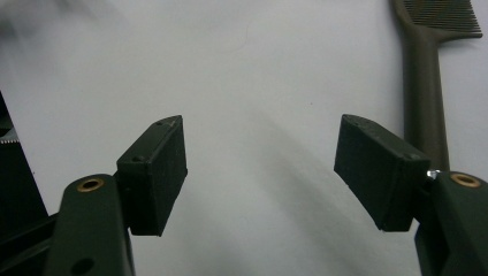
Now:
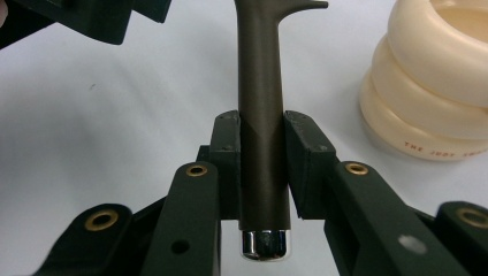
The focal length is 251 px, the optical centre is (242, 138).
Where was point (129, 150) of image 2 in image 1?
[93, 13]
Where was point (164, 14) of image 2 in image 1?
moved
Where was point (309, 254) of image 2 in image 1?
[214, 34]
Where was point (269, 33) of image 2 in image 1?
moved
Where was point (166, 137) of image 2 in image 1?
[120, 0]
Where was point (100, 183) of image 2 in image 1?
[72, 35]
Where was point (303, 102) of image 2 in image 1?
out of view
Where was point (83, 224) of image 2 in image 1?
on the gripper
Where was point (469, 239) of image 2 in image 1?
on the gripper
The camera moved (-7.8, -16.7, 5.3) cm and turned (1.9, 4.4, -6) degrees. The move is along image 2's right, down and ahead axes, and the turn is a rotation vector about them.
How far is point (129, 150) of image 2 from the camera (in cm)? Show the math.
In image 1: (93, 13)
Lens distortion: small
Corrected for the turn = (93, 13) rotated by (-1.9, -4.4, 6) degrees = (83, 1)
Parallax in y = 1 − 150 = -149 px
Pixels from centre = 1 − 138 = -137 px
Depth = (focal length × move down − pixels from centre × move ahead) ÷ parallax = (251 × (-16.7) − (-137) × 5.3) ÷ (-149) = (-4191.7 − (-726.1)) ÷ (-149) = -3465.6 ÷ (-149) = 23.3 cm
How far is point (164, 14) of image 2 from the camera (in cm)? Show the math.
In image 1: it moved, so can't triangulate
Depth by eye ≈ 16.5 cm
